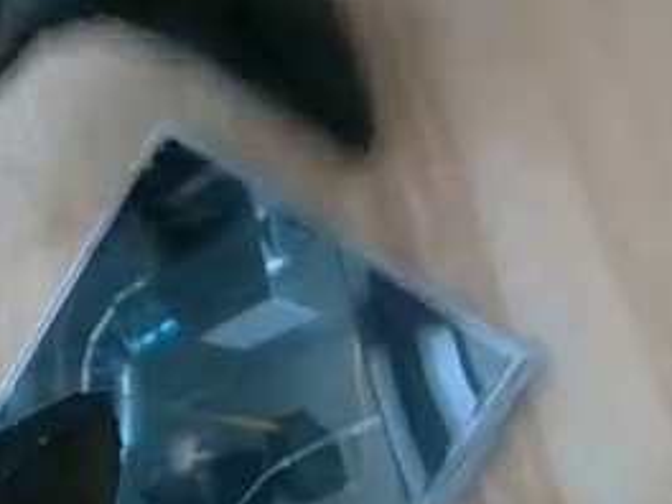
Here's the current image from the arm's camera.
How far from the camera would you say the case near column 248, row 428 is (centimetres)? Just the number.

19.8

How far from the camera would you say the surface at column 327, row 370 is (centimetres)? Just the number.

19.2

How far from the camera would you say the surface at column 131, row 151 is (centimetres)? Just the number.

24.6

